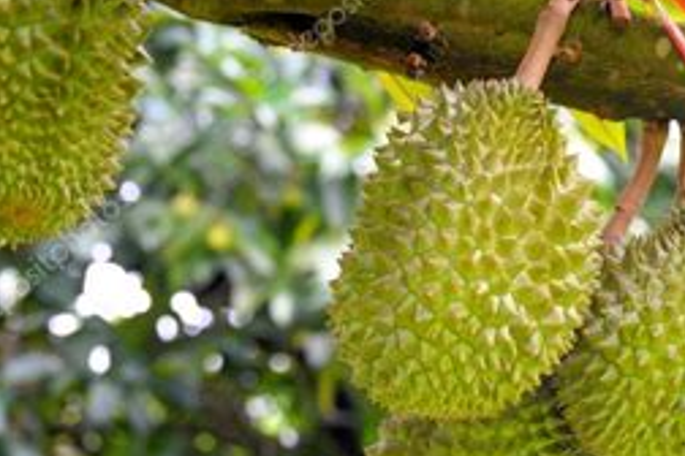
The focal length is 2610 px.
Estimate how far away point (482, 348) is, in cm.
175.8
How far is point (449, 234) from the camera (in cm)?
176.6
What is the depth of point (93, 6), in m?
1.810
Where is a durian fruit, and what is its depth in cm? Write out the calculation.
Position in the image: (468, 256)
Edge pixels: (422, 413), (517, 82)
Span in pixels = √((517 − 422)² + (413 − 82)²) = 344 px
Physical span ≈ 23.6 cm
Distance = focal length × physical span / span in pixels = 2610 × 23.6 / 344 = 179.1 cm
